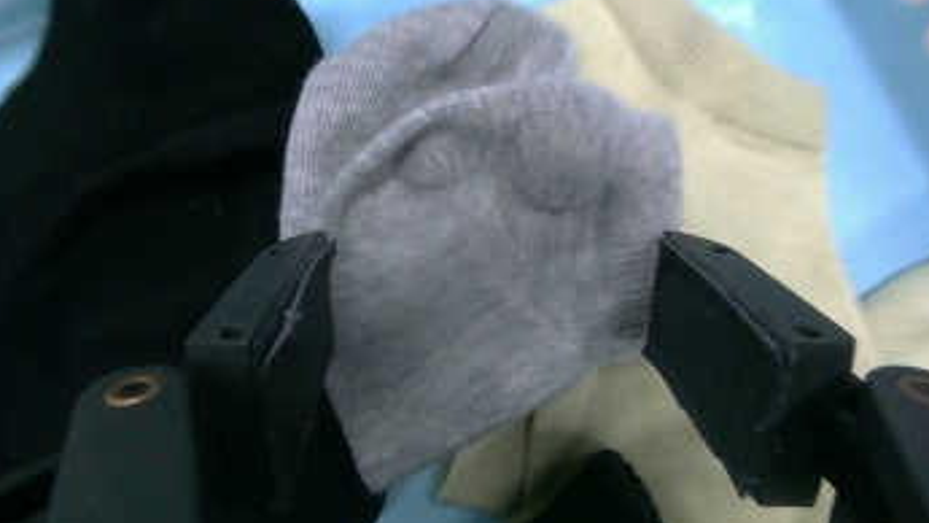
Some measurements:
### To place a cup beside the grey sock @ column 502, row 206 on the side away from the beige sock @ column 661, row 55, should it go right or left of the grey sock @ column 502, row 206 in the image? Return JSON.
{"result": "left"}

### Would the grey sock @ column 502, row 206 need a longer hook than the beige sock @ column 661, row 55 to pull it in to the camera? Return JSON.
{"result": "no"}

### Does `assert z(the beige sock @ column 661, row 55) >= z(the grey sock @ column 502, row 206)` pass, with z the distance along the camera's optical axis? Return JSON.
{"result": "yes"}

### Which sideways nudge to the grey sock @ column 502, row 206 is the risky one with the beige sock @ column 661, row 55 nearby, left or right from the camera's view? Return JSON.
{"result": "right"}

